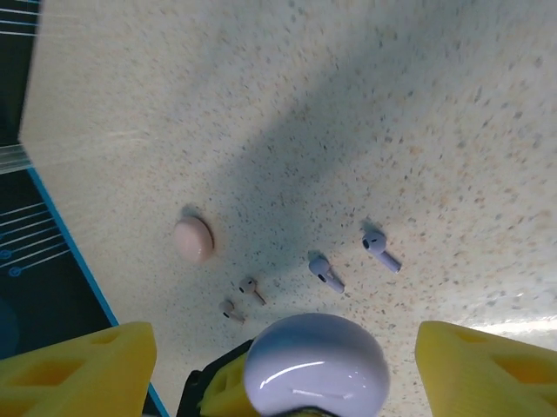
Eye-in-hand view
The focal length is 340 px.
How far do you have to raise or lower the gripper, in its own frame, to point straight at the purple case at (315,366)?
down: 0.015 m
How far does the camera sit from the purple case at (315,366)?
0.103 m
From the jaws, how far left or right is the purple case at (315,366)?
right: 0.009 m
